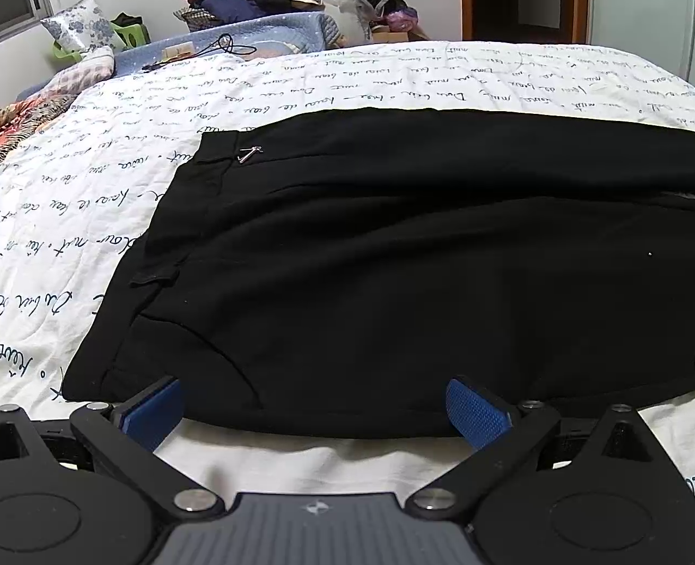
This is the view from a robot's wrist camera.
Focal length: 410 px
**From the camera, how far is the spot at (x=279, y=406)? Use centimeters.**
19.1 cm.

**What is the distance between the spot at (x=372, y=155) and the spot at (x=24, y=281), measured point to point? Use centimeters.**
Close to 34.3 cm.

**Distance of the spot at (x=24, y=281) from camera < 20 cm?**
Nope

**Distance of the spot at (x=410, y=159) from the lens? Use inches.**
I'd say 13.2 in.

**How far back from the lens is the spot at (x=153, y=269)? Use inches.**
It's about 10.8 in away.

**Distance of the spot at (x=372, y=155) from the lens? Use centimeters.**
Approximately 35.3 cm.

